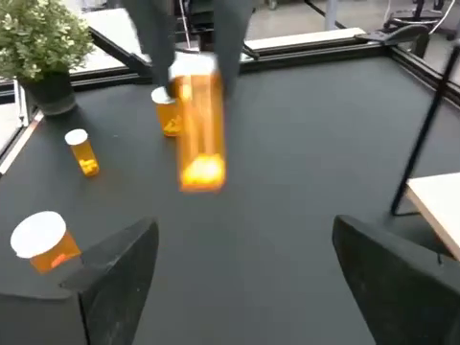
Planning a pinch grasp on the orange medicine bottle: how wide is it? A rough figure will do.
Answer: 2 centimeters
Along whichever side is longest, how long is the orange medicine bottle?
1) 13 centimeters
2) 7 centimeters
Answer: 2
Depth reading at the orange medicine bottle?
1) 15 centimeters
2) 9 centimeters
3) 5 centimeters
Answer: 1
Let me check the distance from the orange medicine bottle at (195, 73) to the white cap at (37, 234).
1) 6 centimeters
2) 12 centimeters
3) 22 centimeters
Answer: 3
